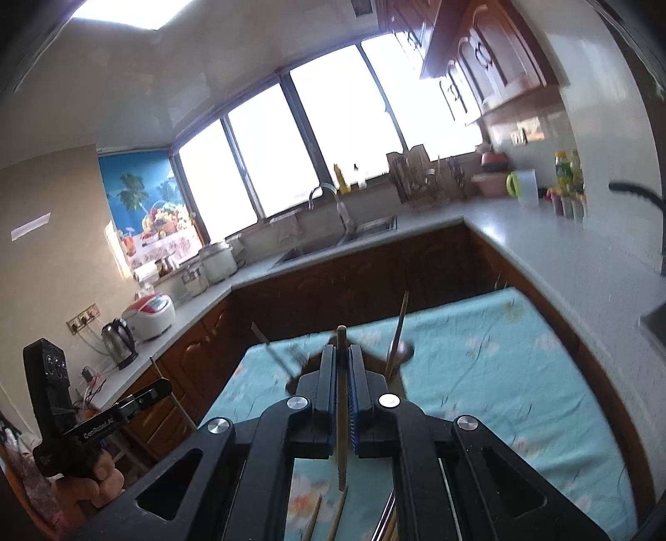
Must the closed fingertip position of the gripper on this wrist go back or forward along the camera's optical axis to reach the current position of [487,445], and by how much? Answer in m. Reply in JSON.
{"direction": "back", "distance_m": 0.077}

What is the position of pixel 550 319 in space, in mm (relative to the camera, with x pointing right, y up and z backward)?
(451, -72, -404)

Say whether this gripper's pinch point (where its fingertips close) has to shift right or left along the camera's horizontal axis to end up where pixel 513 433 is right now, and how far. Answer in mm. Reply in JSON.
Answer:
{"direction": "right", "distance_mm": 237}

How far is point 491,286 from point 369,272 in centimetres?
63.2

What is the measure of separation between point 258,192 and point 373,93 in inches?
49.74

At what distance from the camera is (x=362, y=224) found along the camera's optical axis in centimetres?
176.9

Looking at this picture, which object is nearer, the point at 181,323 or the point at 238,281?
the point at 181,323

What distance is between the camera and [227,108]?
1.721 m

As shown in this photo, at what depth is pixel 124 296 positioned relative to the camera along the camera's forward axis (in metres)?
1.253

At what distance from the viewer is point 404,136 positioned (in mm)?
1616

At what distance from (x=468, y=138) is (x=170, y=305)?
88.57 inches

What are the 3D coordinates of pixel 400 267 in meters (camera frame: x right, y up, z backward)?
(0.316, 0.094, -1.287)

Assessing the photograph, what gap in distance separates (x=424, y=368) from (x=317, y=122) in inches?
75.67

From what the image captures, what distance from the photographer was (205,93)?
1.399m

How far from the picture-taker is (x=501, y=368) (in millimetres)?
358

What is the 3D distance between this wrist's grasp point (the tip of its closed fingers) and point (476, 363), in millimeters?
378

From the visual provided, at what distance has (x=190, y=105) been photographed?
145.7cm

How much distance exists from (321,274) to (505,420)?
1.197 m

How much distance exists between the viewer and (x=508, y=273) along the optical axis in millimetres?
667

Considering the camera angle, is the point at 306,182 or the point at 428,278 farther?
the point at 306,182

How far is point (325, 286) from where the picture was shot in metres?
1.420

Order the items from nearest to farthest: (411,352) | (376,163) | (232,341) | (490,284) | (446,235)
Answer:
(411,352) → (490,284) → (446,235) → (232,341) → (376,163)

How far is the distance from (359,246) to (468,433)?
1.253m

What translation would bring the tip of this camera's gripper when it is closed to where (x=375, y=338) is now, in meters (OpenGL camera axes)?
(0.085, -0.087, -0.460)

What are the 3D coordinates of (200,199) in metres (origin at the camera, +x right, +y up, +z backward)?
(-1.359, 0.842, -2.153)

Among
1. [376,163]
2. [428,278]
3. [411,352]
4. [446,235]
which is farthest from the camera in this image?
[376,163]

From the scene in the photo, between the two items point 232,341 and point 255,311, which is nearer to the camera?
point 232,341
